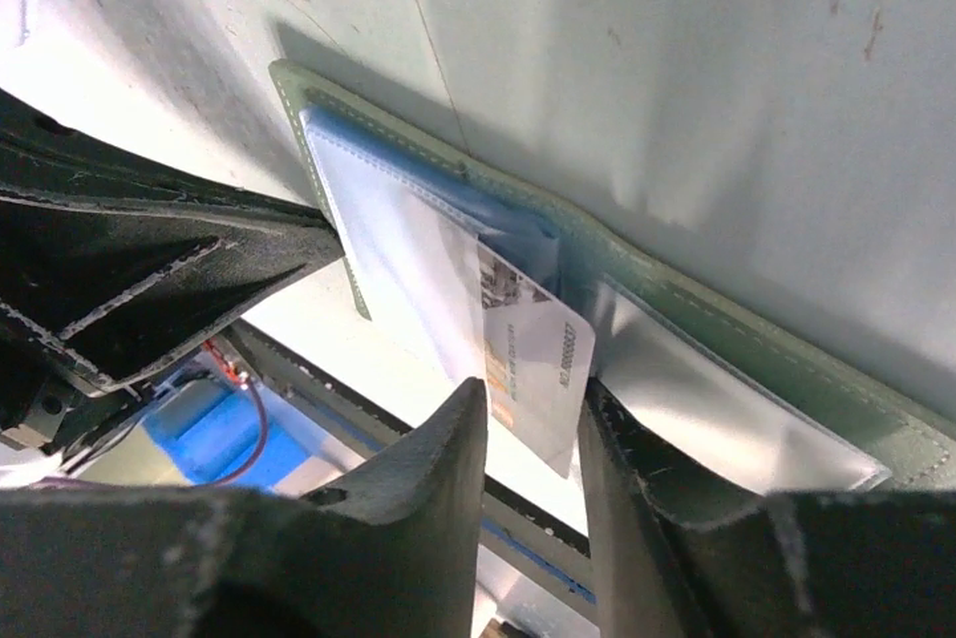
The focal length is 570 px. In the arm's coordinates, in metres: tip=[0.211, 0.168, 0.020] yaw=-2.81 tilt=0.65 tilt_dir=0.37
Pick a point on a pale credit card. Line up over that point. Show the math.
Pale credit card: pixel (531, 352)
Where the gripper would land: (532, 387)
Gap right in the image: about 0.002 m
Gap up in the image: about 0.021 m
Image right, in the arm's axes = (cos(yaw), sin(yaw)) = (cos(-2.81), sin(-2.81)) = (-0.946, -0.326)
Image up, in the arm's axes = (-sin(yaw), cos(yaw)) = (0.326, -0.946)
Move = gap right * image right + gap up * image up = 0.002 * (-0.946, -0.326) + 0.021 * (0.326, -0.946) = (0.005, -0.021) m
Goal = tip + move = (0.211, 0.168) + (0.005, -0.021) = (0.216, 0.147) m
Length of the move = sqrt(0.005^2 + (-0.021)^2) = 0.022 m
Lined up already (within 0.02 m)? 0.022 >= 0.02, so no
